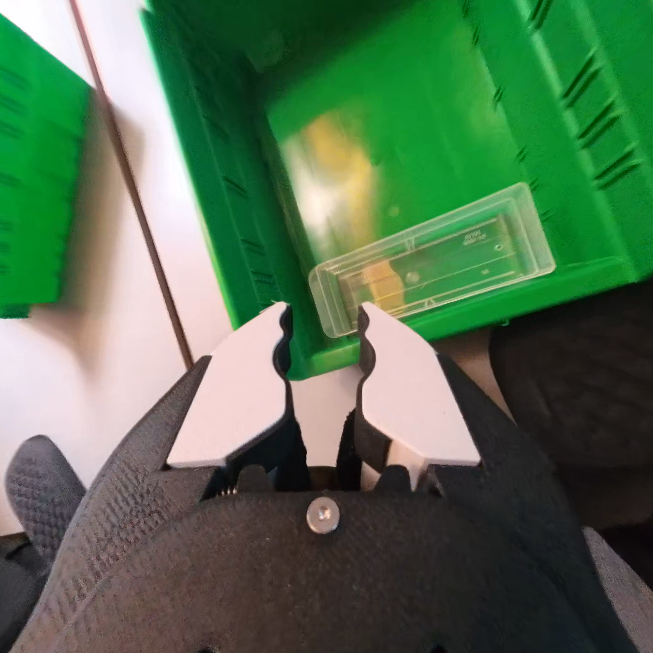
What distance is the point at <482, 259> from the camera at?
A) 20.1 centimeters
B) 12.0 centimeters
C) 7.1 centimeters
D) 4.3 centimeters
A
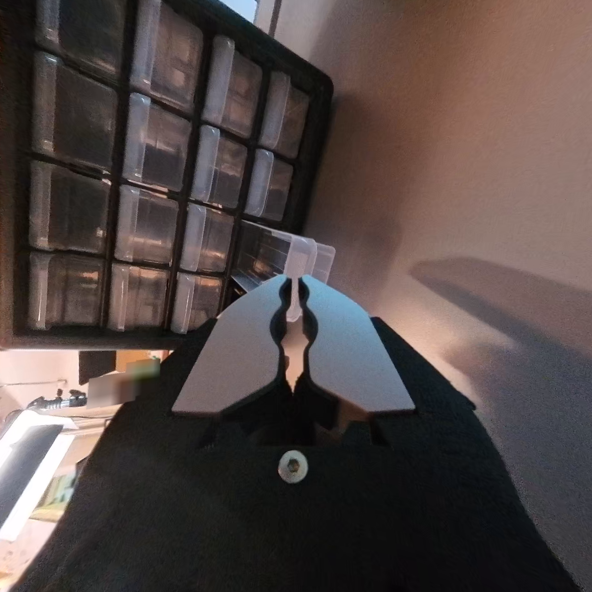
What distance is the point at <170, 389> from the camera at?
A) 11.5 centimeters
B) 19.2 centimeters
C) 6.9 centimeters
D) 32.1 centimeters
C
